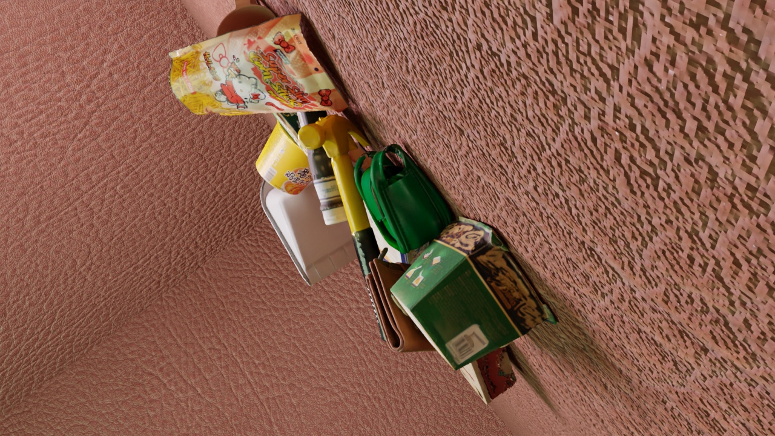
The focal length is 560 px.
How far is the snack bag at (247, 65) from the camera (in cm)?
66.4
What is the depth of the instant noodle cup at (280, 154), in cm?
112.0
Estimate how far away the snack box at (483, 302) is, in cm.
54.2
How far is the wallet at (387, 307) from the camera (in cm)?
64.3
